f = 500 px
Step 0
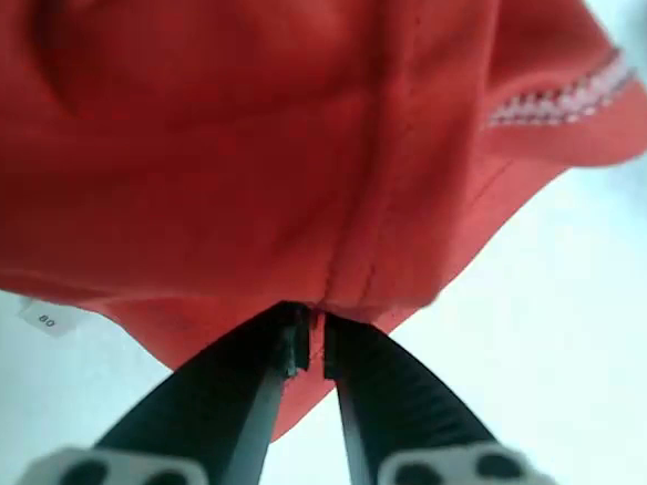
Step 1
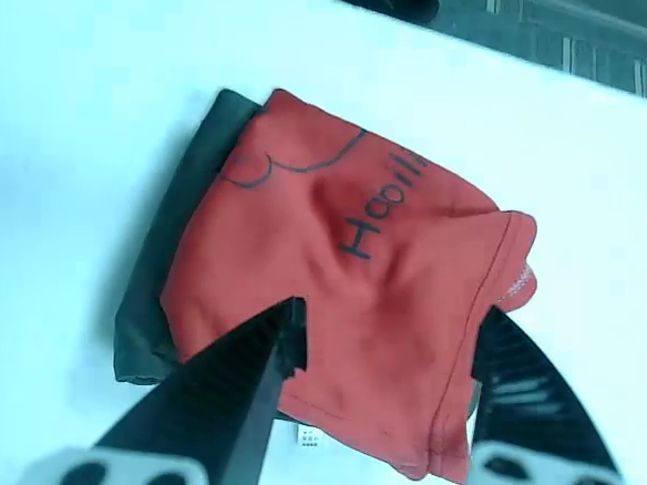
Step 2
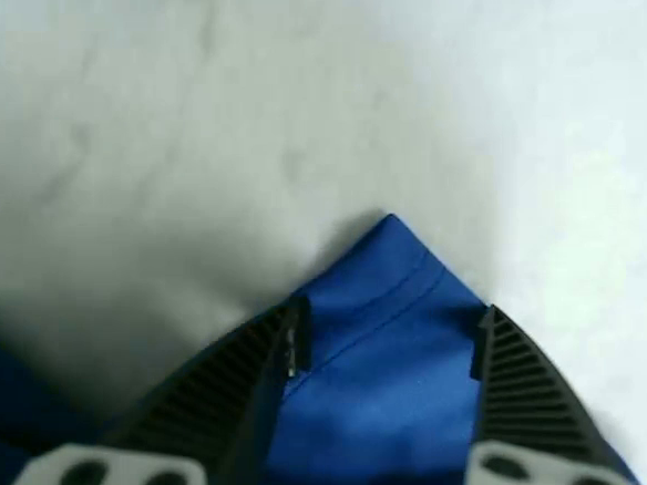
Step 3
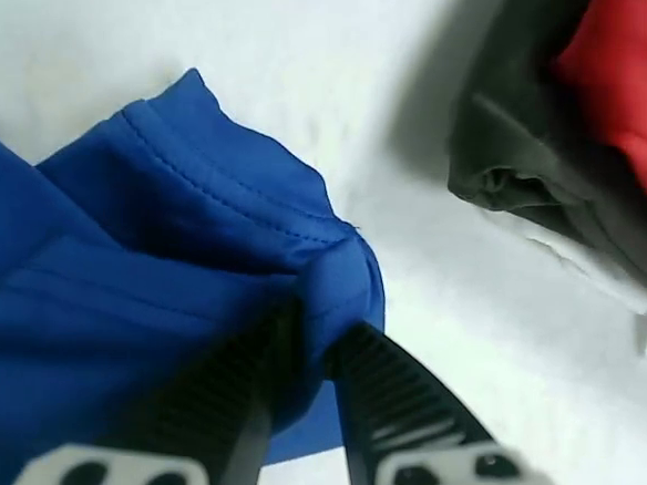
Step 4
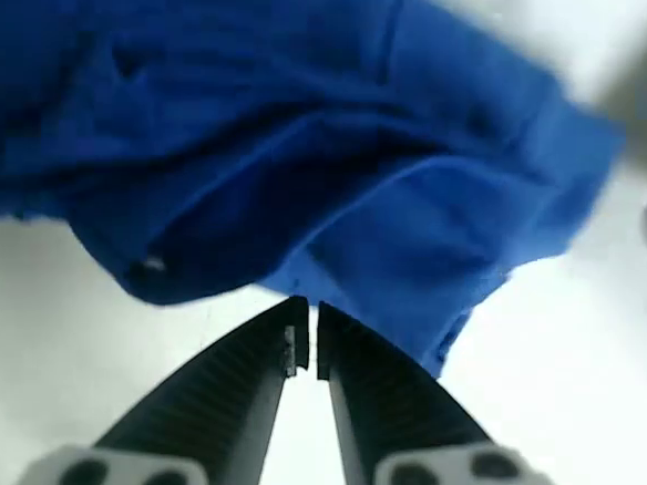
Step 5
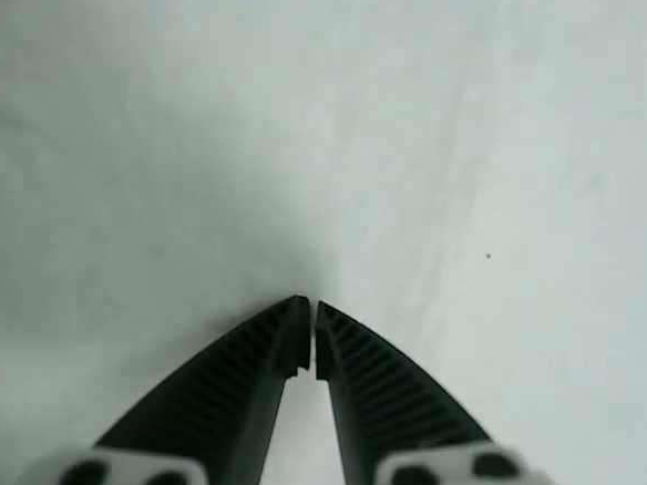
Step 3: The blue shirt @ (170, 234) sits 6 inches from the camera.
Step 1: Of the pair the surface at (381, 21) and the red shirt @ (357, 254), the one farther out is the surface at (381, 21).
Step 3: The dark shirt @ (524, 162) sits 5 inches from the camera.
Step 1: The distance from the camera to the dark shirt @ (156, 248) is 9 inches.
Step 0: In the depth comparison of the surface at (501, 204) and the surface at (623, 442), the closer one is the surface at (501, 204).
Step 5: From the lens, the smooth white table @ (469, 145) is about 5 inches away.
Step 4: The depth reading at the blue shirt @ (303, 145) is 6 inches.
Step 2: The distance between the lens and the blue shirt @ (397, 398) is 5 inches.
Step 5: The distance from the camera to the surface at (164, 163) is 4 inches.
